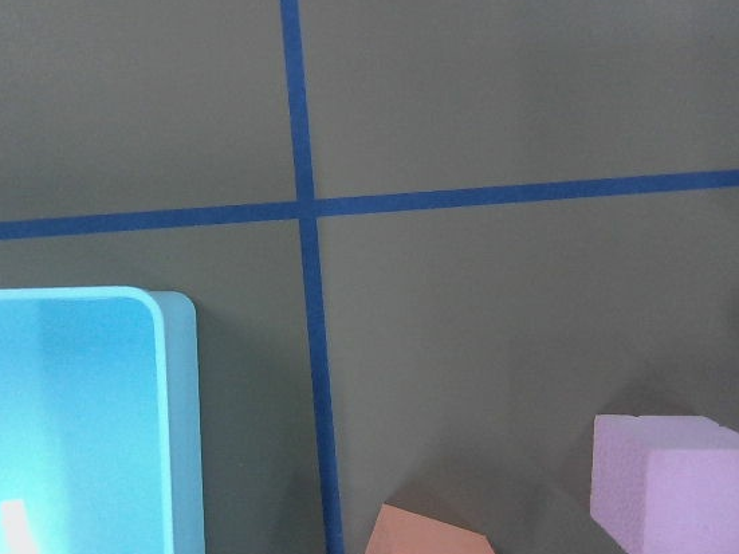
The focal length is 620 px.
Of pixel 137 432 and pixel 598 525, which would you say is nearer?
pixel 137 432

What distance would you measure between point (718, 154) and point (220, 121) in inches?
10.99

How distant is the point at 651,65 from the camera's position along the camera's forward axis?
13.73 inches

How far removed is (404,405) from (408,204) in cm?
11.3

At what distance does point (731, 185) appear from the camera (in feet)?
1.168

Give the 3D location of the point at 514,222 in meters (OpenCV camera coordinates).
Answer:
(0.081, -0.031, 0.349)

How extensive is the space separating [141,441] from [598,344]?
0.261 m

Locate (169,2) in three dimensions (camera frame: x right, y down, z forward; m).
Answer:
(-0.108, -0.149, 0.331)

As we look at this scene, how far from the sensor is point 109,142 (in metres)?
0.334

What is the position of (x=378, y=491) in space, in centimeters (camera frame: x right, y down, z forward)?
(0.5, 12.1, 35.4)

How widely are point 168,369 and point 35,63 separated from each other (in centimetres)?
19.0

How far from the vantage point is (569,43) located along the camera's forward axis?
0.345 m

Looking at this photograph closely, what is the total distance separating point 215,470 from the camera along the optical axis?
0.348 m

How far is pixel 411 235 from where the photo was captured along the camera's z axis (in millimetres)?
346

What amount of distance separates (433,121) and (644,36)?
0.127 metres

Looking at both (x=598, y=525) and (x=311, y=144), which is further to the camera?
(x=598, y=525)

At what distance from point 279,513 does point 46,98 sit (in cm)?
26.2

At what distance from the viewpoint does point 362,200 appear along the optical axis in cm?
34.4

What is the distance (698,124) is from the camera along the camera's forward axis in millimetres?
353

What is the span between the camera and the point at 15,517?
0.339m
